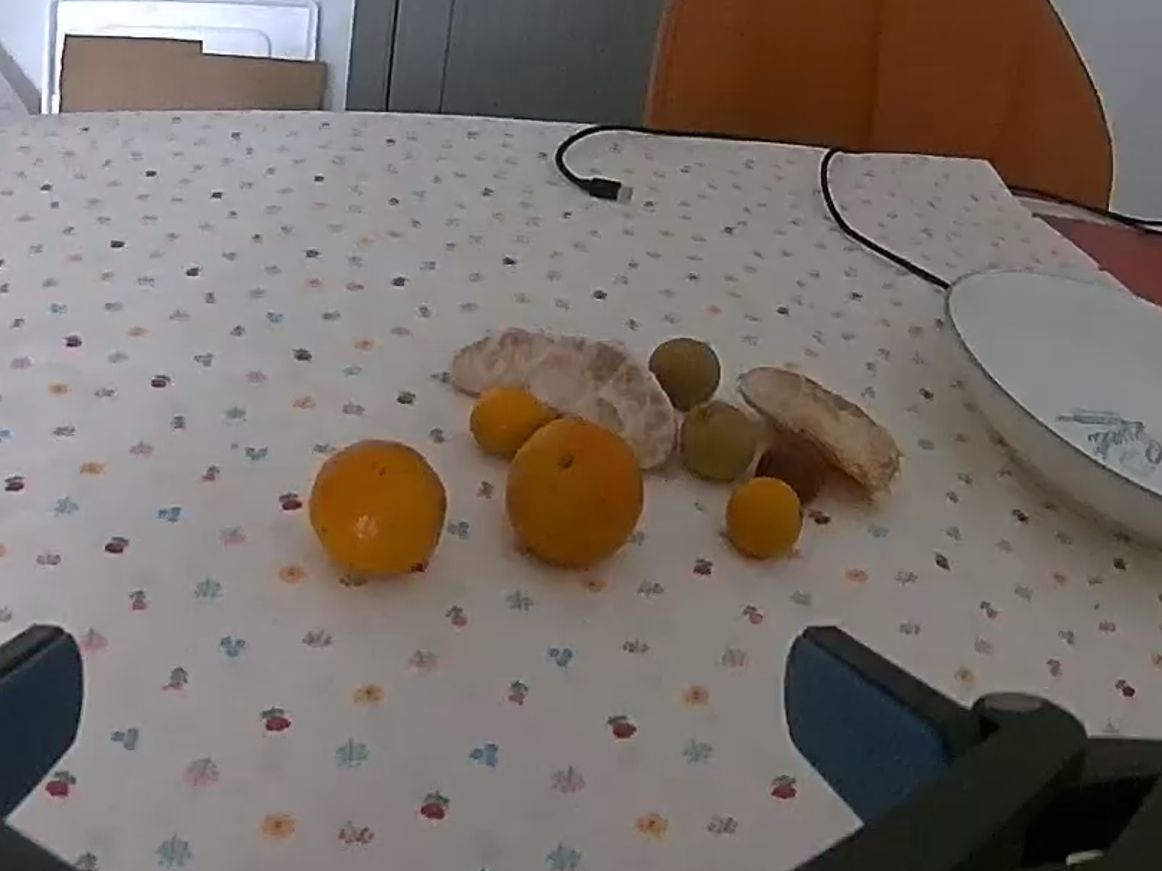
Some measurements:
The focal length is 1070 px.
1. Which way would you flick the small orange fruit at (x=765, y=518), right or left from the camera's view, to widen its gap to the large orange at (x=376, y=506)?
right
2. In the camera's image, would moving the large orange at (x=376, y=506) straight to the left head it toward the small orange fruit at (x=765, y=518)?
no
